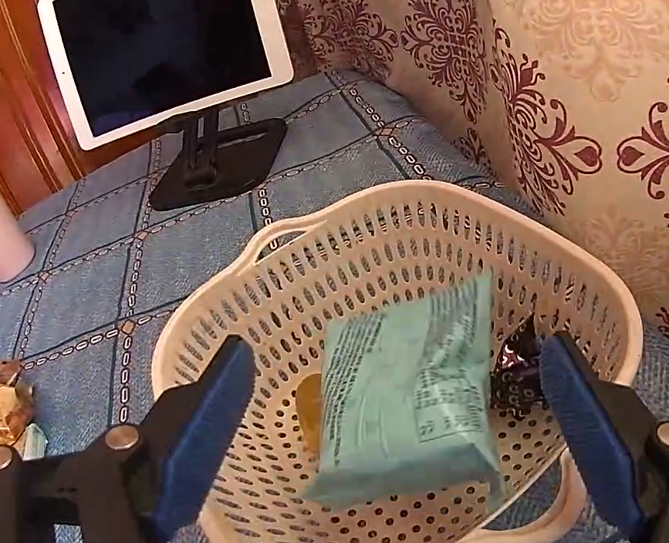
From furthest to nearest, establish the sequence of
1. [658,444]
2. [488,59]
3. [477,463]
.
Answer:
[488,59], [477,463], [658,444]

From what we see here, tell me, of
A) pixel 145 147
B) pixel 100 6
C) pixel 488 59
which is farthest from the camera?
pixel 145 147

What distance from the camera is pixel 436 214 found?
230mm

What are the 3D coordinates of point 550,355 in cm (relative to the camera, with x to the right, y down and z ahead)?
(4.8, 2.0, 9.9)

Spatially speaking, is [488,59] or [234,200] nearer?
[488,59]

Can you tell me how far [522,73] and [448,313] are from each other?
4.79 inches

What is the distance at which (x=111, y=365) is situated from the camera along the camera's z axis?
30.8 cm

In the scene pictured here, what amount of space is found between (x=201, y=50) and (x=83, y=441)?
12.80 inches

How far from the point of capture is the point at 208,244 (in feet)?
1.254

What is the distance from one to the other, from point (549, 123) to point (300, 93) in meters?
0.404

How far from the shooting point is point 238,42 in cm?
37.2

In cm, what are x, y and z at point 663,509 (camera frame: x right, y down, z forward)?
(4.8, 3.9, 5.3)

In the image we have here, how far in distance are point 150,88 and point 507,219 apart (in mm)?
352

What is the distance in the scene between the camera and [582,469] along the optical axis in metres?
0.078

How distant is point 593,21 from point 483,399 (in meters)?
0.159

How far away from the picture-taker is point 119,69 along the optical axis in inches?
15.17

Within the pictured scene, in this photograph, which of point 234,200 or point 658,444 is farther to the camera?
point 234,200

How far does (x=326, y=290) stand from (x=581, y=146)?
146 millimetres

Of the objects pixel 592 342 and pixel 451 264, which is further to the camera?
pixel 451 264

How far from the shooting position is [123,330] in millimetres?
332

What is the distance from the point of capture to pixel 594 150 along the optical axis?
0.194 meters

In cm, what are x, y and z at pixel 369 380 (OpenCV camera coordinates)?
(1.3, 4.2, 17.9)

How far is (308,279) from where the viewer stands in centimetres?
23.9
